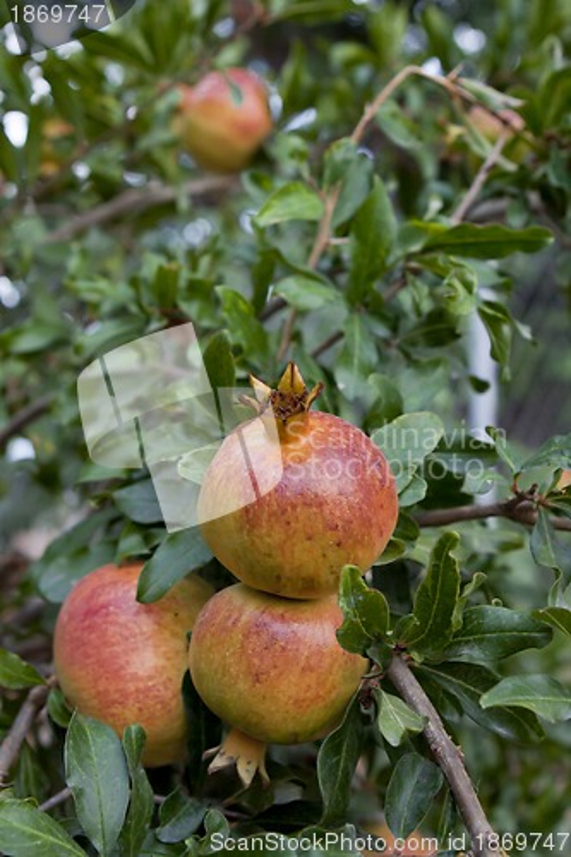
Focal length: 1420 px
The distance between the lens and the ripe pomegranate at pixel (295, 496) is 22 inches.
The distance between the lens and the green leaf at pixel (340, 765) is 23 inches.
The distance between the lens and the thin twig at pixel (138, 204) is 46 inches.
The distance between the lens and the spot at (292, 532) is 22 inches.
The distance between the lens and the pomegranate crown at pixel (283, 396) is 22 inches.
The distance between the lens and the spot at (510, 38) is 43 inches.
